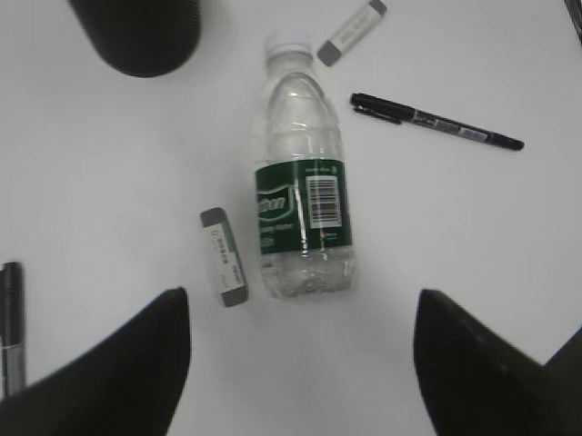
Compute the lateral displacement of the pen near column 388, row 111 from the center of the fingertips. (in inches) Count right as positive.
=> 2.7
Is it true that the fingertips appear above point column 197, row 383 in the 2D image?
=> yes
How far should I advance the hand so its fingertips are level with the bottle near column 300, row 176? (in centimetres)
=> 14.4
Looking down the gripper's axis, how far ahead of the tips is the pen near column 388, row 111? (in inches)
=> 9.0
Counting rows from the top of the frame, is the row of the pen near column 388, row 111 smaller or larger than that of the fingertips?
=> smaller
